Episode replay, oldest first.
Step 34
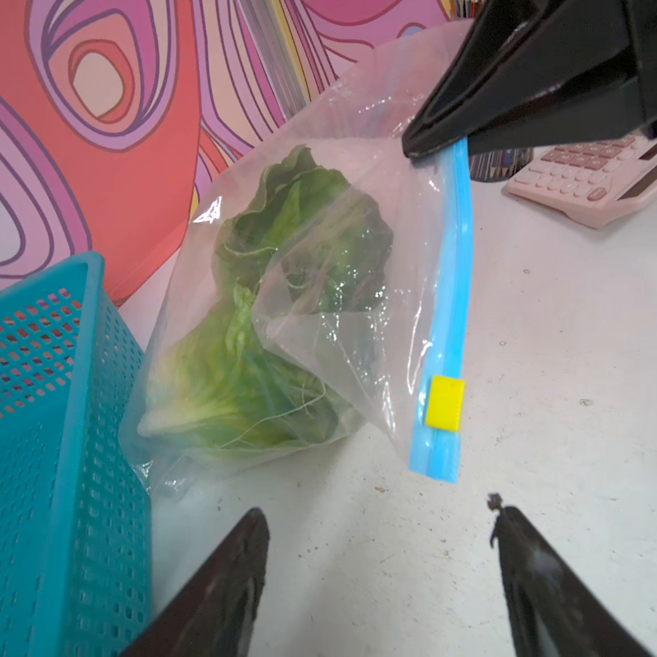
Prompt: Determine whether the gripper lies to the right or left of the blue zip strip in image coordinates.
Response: Left

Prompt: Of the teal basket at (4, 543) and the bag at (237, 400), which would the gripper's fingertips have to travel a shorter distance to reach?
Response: The bag

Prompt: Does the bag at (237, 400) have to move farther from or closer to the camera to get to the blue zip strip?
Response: Closer

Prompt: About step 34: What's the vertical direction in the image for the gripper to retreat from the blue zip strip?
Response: Down

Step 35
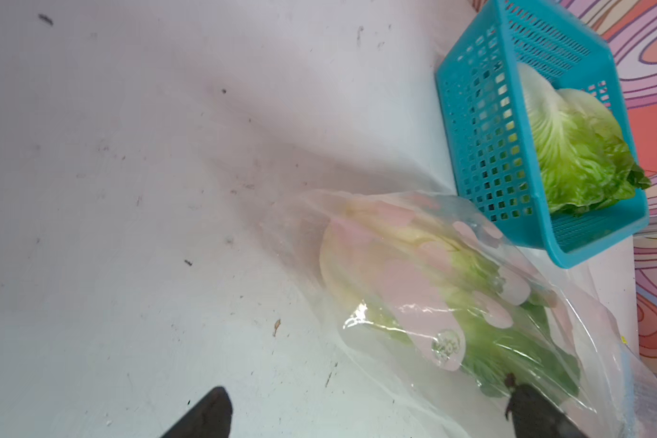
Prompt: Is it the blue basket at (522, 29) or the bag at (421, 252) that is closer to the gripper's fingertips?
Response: The bag

